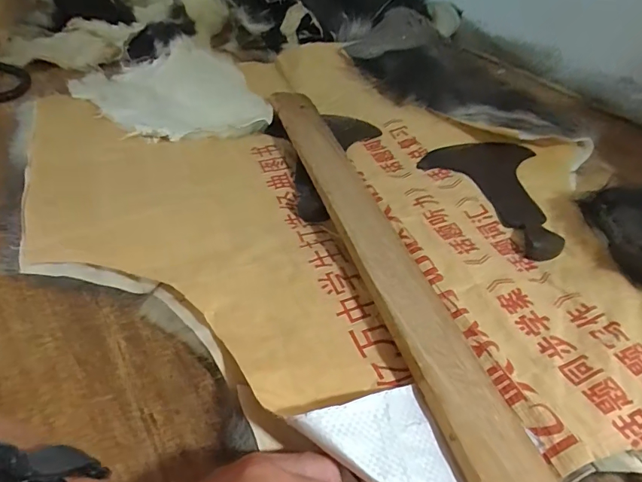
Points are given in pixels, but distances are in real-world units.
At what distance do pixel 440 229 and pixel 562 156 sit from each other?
0.171m

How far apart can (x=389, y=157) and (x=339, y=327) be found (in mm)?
214

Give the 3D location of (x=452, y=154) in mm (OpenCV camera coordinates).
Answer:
(137, -90, 454)

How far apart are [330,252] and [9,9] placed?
66.4 centimetres

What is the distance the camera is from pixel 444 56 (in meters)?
0.492

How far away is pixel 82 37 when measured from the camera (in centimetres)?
64.2

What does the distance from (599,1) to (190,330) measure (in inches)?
34.18

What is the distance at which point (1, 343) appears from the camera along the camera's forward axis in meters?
0.325

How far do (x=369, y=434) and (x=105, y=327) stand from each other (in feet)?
0.701

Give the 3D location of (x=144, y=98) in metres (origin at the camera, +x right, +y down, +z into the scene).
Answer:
(-0.195, -0.157, 0.481)

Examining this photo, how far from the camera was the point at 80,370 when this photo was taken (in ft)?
1.015

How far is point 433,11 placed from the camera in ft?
2.064

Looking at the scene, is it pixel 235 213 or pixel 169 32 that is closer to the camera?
pixel 235 213

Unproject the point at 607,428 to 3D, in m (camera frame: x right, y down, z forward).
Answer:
(0.164, 0.107, 0.249)

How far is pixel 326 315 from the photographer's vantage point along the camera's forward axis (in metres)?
0.316

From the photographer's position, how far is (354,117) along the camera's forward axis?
516 millimetres

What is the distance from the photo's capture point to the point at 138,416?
0.938 feet

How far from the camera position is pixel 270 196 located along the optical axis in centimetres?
41.3

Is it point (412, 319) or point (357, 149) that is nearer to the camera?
point (412, 319)

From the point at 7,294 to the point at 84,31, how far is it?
478 millimetres

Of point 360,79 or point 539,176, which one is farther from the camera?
point 360,79

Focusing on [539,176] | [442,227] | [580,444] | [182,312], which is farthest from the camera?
[539,176]

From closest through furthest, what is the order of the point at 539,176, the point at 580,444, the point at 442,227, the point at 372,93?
the point at 580,444 < the point at 442,227 < the point at 539,176 < the point at 372,93
